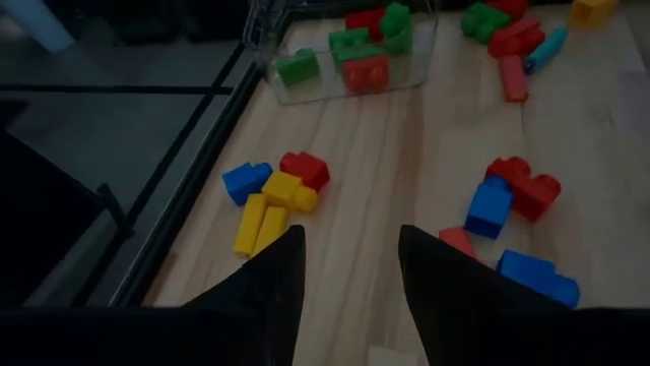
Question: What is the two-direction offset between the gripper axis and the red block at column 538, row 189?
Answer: Right: 18.8 cm, then down: 5.2 cm

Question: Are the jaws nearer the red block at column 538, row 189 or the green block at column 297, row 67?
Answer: The red block

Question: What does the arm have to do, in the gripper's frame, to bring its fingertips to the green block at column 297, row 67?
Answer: Left: 5.8 cm, then up: 5.4 cm, then forward: 43.5 cm

